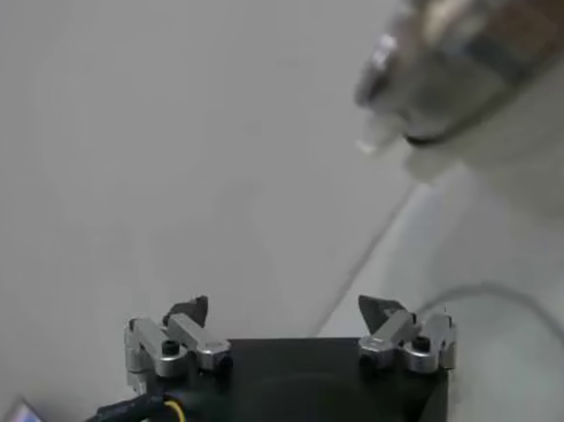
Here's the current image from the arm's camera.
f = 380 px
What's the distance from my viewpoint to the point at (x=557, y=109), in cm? 28.1 cm
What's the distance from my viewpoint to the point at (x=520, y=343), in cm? 34.2 cm
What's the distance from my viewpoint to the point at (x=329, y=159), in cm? 70.0 cm
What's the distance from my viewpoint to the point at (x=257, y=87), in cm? 67.2 cm
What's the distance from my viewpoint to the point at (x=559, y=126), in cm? 29.1 cm
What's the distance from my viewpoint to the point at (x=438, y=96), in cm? 30.5 cm
